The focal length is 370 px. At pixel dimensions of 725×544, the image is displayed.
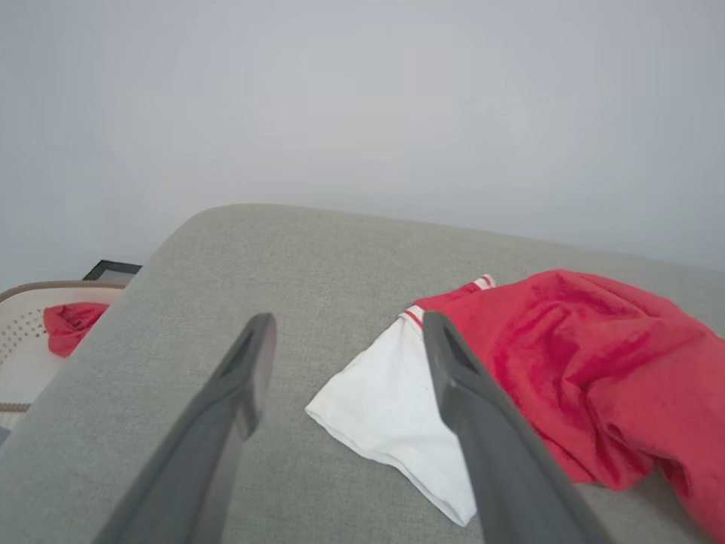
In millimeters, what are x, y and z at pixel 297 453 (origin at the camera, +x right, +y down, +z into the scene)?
(-45, 124, 254)

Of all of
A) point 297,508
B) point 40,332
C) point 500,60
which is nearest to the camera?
point 297,508

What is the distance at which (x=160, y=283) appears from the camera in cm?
37.3

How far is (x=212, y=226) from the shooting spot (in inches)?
17.91

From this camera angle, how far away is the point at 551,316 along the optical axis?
31.4cm

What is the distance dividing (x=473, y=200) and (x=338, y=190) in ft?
0.73

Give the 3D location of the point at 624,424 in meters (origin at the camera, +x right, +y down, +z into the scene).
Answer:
(0.156, 0.091, 0.222)

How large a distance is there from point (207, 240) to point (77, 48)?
369mm

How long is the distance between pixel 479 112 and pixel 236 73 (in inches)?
13.70

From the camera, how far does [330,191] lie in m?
0.63

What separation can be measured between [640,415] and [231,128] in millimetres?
594

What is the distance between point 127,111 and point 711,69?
2.709 ft

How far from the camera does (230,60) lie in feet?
1.63

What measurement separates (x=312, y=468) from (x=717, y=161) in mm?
693

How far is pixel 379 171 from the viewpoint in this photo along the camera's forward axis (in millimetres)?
593

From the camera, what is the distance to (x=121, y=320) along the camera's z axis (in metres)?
0.34

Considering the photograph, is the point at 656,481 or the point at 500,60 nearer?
the point at 656,481

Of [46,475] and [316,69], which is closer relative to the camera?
[46,475]

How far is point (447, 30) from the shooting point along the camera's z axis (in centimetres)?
44.9

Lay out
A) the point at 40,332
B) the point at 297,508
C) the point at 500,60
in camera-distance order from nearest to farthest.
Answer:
the point at 297,508
the point at 500,60
the point at 40,332

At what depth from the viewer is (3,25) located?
1.547ft

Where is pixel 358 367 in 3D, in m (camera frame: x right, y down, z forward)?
(-0.004, 0.076, 0.300)

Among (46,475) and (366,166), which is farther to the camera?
(366,166)
